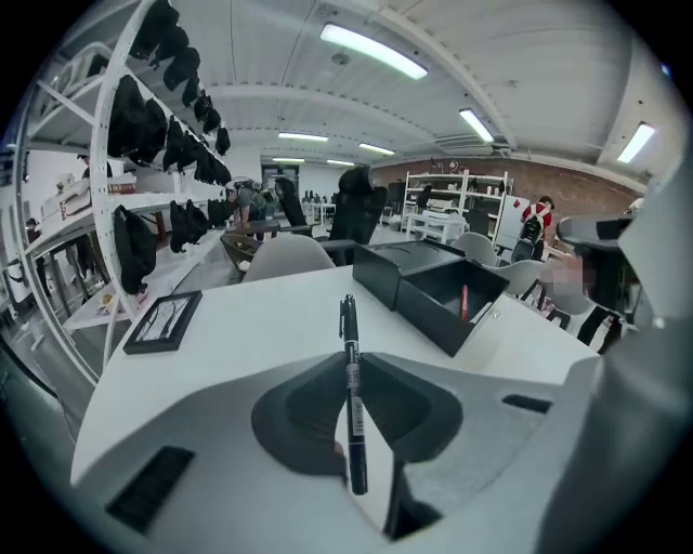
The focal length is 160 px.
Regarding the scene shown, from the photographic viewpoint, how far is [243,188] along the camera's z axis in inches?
77.98

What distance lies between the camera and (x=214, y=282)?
4.686 feet

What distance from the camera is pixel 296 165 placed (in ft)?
15.30

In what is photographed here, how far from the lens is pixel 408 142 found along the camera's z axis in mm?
3676

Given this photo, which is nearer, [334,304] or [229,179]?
[334,304]

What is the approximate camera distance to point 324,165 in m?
4.74

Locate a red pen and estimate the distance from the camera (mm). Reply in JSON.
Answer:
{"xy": [463, 304], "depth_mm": 260}

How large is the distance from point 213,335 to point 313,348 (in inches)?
6.00

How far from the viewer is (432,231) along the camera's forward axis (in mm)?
2424

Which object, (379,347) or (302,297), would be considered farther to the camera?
(302,297)

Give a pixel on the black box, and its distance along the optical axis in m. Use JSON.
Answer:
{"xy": [443, 298], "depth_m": 0.314}

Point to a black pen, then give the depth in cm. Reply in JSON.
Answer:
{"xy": [352, 391], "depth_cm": 9.4}

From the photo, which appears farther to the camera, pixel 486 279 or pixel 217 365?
pixel 486 279

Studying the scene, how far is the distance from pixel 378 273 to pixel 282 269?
1.420ft

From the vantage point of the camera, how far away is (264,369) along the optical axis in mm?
161

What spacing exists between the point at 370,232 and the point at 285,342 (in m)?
0.84

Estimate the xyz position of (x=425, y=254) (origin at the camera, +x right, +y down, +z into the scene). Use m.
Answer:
(0.169, -0.041, 0.340)

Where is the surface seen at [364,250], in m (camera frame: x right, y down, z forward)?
(0.031, -0.044, 0.313)

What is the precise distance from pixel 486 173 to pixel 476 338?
15.681ft

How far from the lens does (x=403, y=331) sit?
0.23 metres
